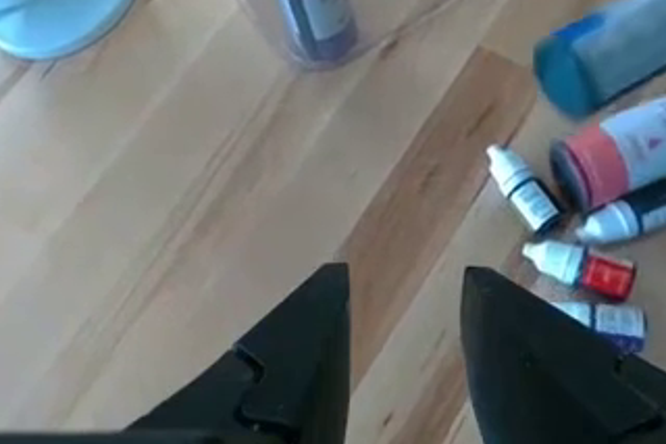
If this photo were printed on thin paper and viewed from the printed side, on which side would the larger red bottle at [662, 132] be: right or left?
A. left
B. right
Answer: B.
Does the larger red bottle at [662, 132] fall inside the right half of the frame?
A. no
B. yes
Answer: B.
